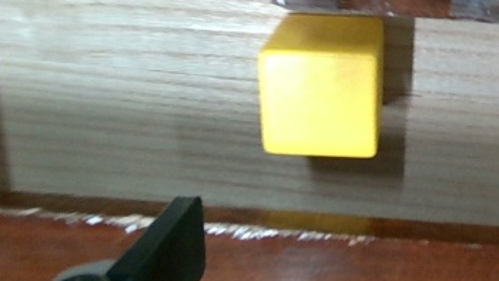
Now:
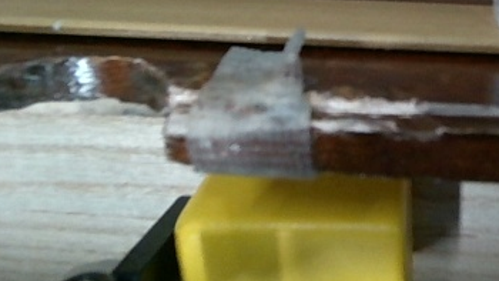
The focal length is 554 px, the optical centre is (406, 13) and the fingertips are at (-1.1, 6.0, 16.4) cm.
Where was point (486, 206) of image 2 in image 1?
[428, 76]
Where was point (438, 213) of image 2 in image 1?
[399, 79]
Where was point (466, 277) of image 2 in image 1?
[415, 123]
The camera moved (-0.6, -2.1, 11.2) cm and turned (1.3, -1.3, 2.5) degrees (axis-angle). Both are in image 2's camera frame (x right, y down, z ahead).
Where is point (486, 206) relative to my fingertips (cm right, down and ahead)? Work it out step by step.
Same point in image 1: (428, 76)
Lens distortion: small
With the camera's turn undone = (428, 76) rotated by (-1.3, 1.3, -2.5) degrees = (444, 88)
Parallax in y = 88 - 206 = -118 px
Pixels from centre = 88 - 13 = 75 px
Depth = (focal length * move down - pixels from centre * move ahead) / parallax = (554 * (-2.1) - 75 * 11.2) / (-118) = (-1163.4 - 840) / (-118) = -2003.4 / (-118) = 17.0 cm
Right of the camera = (x - centre x) * depth / focal length = (486 - 406) * 17.0 / 554 = 2.5 cm
Down from the camera = (y - centre y) * depth / focal length = (206 - 13) * 17.0 / 554 = 5.9 cm
From the fingertips = (right, down, depth) - fingertips = (2.5, 5.9, 17.0) - (-1.1, 6.0, 16.4) = (3.6, -0.1, 0.6) cm
Between the fingers? maybe
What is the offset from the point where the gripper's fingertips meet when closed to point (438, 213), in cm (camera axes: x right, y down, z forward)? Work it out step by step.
Same point in image 1: (399, 79)
Lens distortion: small
With the camera's turn undone = (399, 79) rotated by (-1.3, 1.3, -2.5) degrees = (415, 92)
Parallax in y = 92 - 213 = -121 px
Pixels from centre = 92 - 13 = 79 px
Depth = (focal length * move down - pixels from centre * move ahead) / parallax = (554 * (-2.1) - 79 * 11.2) / (-121) = (-1163.4 - 884.8) / (-121) = -2048.2 / (-121) = 16.9 cm
Right of the camera = (x - centre x) * depth / focal length = (438 - 406) * 16.9 / 554 = 1.0 cm
Down from the camera = (y - centre y) * depth / focal length = (213 - 13) * 16.9 / 554 = 6.1 cm
From the fingertips = (right, down, depth) - fingertips = (1.0, 6.1, 16.9) - (-1.1, 6.0, 16.4) = (2.1, 0.1, 0.5) cm
Between the fingers? maybe
